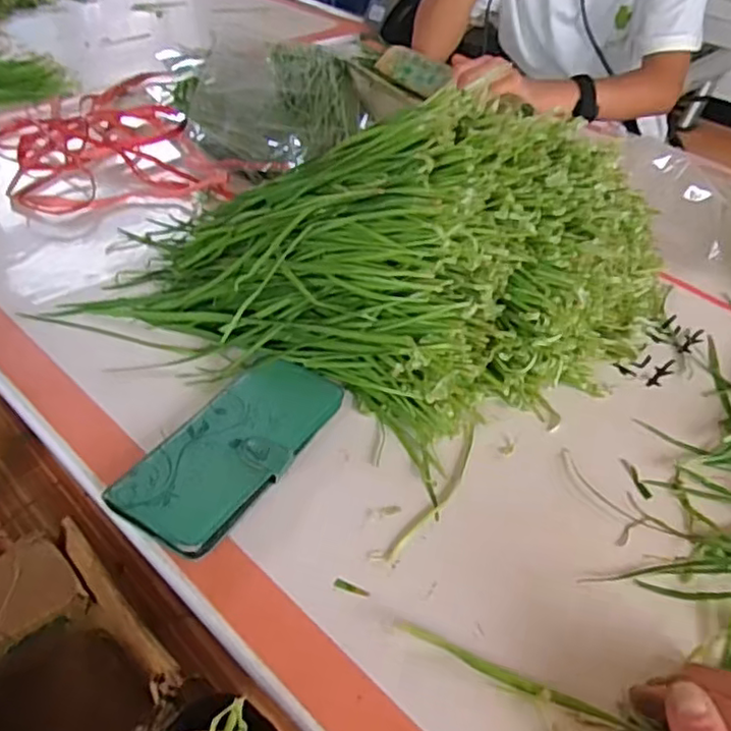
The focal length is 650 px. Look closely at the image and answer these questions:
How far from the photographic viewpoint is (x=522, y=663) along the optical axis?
0.35 metres

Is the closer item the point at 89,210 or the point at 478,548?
the point at 478,548

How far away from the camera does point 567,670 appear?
347 mm

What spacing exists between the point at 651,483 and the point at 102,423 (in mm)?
402

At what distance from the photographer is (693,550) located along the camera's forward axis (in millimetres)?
398

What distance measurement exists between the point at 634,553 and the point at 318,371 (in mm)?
249

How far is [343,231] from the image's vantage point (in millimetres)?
473

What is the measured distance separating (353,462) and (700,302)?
0.36m

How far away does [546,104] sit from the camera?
0.87 metres

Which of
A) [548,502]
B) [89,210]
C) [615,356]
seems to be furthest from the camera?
[89,210]

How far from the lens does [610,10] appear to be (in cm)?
98.3

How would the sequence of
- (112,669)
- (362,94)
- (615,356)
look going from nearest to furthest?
(615,356) → (362,94) → (112,669)

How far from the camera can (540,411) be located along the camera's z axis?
48.0cm

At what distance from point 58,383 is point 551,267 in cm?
39.4

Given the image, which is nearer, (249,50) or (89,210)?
(89,210)

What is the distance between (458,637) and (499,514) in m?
0.09

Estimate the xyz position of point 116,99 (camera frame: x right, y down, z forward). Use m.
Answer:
(-0.317, -0.339, 0.839)

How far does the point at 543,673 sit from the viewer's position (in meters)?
0.35

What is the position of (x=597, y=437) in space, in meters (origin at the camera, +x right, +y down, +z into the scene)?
(0.166, 0.052, 0.465)

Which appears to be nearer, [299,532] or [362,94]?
[299,532]

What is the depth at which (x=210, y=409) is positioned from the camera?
0.45 meters

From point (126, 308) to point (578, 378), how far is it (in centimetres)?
37.4

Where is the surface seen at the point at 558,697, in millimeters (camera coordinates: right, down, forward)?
(99, 171, 332)
